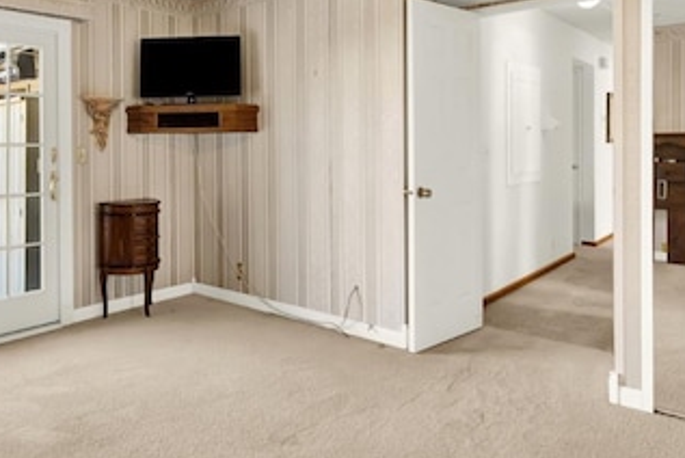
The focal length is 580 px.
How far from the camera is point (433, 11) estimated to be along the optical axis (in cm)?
372

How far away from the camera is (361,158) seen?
398 centimetres

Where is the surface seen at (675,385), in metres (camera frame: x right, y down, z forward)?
(1.56, 0.72, 3.44)

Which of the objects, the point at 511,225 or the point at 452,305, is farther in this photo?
the point at 511,225

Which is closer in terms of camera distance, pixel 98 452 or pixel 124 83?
pixel 98 452

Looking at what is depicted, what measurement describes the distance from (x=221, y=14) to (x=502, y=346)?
3.13 metres

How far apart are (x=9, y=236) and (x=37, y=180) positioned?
1.38ft

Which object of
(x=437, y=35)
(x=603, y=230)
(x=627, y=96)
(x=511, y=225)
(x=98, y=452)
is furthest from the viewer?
(x=603, y=230)

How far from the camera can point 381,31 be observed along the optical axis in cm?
375

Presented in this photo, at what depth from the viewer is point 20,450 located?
7.68 ft

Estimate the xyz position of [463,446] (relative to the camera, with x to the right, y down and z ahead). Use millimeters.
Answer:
(456, 877, 2756)

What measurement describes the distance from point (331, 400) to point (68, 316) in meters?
2.02

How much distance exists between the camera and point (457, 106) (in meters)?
4.04

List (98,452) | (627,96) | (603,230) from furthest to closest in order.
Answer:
1. (603,230)
2. (627,96)
3. (98,452)

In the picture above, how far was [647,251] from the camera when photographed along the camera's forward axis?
10.2ft

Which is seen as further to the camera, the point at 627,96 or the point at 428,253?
the point at 428,253

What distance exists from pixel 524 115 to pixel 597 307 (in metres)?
1.65

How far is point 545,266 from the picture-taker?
611 centimetres

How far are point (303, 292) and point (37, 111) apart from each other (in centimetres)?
230

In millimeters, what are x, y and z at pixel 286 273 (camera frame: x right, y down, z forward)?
(-450, 315, 4453)

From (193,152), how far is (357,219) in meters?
1.61

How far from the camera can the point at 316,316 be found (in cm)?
434

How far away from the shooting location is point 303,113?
4194 mm
